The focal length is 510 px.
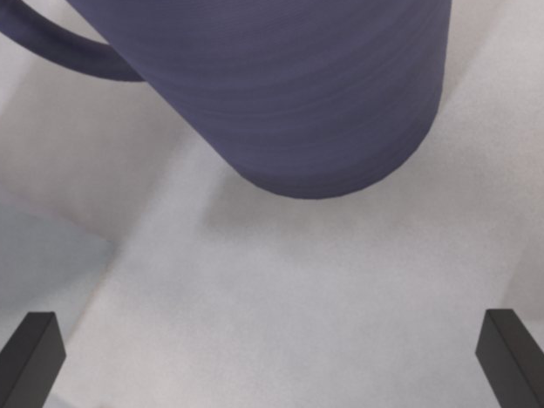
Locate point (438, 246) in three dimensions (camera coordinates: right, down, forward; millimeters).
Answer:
(44, 11, 135)

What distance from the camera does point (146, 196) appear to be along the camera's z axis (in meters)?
0.162

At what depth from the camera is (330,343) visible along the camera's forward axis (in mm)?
135

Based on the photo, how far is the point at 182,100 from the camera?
9.7 centimetres

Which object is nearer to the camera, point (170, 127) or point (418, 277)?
point (418, 277)

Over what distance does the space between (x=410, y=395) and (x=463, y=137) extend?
70 mm

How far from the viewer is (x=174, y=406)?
14.2 centimetres

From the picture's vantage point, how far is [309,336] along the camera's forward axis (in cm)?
13.7

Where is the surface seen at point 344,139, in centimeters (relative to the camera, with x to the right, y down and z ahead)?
(1.6, -1.4, 11.0)

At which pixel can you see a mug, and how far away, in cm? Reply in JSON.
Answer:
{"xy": [257, 55], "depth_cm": 7.5}

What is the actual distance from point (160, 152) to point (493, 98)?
0.333 ft

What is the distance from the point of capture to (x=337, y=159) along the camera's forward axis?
11.9 cm

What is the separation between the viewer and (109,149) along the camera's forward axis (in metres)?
0.171

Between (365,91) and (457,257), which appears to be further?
(457,257)

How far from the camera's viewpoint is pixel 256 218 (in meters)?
0.150

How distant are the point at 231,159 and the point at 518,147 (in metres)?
0.077

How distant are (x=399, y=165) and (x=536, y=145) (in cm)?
3.6

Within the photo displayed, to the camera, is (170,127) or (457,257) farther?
(170,127)
